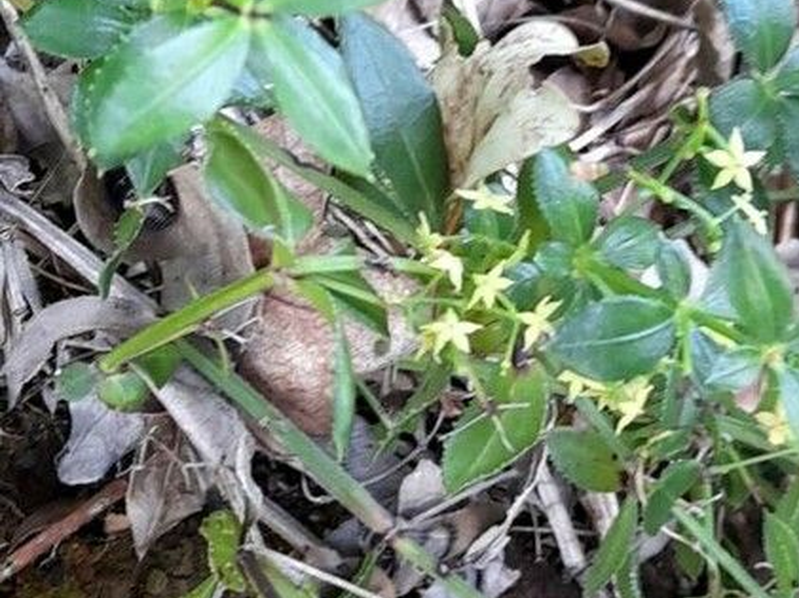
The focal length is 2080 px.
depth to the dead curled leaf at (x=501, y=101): 31.5 centimetres
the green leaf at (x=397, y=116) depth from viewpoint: 30.9 centimetres
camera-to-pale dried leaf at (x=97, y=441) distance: 35.1 centimetres
